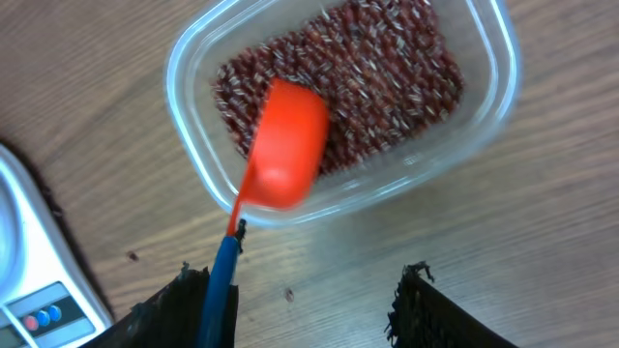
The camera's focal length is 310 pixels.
The surface at <565, 22> appears at a camera distance of nineteen centimetres.
The surface at <237, 98> lies at a distance from the surface at <547, 75> of about nineteen centimetres.
The surface at <237, 98> has a depth from the camera of nineteen centimetres.
Taking depth into account, the surface at <53, 27> and the surface at <463, 71> are thirty-one centimetres apart.
The surface at <547, 75> has a depth from the camera of nineteen centimetres.
